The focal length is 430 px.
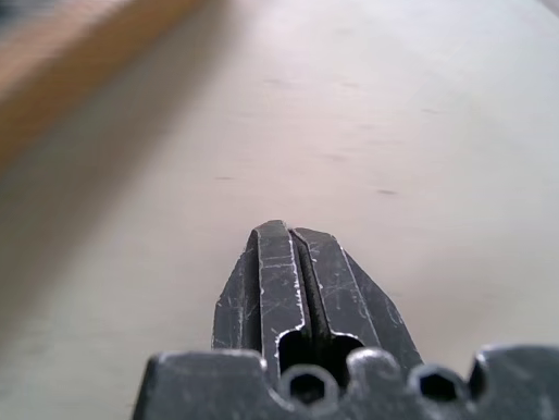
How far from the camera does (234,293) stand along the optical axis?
0.07 metres

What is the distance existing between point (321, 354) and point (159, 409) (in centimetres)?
2.7

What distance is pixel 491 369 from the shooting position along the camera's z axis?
5.2cm

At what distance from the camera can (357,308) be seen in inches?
2.61

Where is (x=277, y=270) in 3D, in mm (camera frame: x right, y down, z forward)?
(0, 10, 73)

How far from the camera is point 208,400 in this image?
0.153ft

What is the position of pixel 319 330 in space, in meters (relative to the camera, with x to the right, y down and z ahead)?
(0.006, 0.018, 0.064)

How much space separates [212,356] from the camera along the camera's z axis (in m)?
0.05

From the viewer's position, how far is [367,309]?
6.7cm

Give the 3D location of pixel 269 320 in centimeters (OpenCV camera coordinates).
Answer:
(-0.2, 1.6, 6.3)

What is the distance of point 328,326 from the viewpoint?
6.3 centimetres

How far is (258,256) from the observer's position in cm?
7.7

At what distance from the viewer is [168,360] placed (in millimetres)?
51

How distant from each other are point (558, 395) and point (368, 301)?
0.03 m
